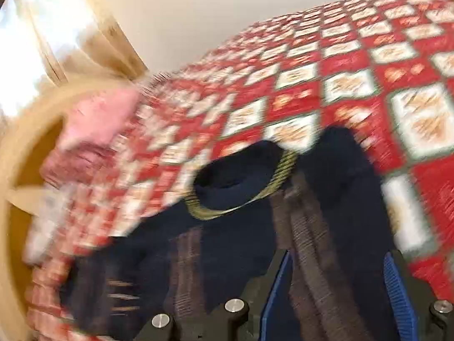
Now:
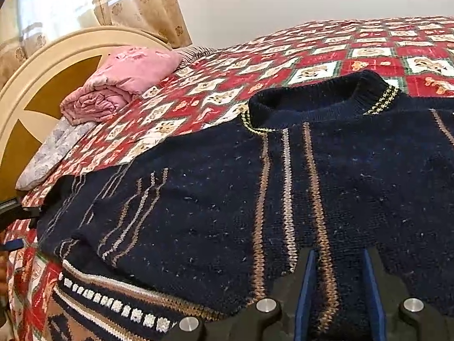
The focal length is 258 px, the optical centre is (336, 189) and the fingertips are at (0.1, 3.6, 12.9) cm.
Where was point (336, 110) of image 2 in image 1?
[248, 186]
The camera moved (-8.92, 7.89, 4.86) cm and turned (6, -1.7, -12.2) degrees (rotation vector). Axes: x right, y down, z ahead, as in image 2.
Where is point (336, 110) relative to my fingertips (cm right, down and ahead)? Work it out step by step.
Same point in image 1: (248, 186)
Lens distortion: small
With the camera's turn undone = (248, 186) rotated by (-6, 1.7, 12.2) degrees = (256, 195)
Shift in y = 195 − 110 = 85 px
Pixels from centre = 195 − 189 = 6 px
Depth = (focal length × move down − pixels from centre × move ahead) ÷ shift = (258 × 7.89 − 6 × 4.86) ÷ 85 = (2035.62 − 29.16) ÷ 85 = 2006.46 ÷ 85 = 23.6 cm
Right of the camera ≈ 0.0 cm
Down from the camera ≈ -7.4 cm
From the fingertips = (right, down, depth) − fingertips = (0.0, -7.4, 23.6) − (0.1, 3.6, 12.9) = (-0.1, -11.0, 10.7) cm
Would the fingertips close on that exact spot? no
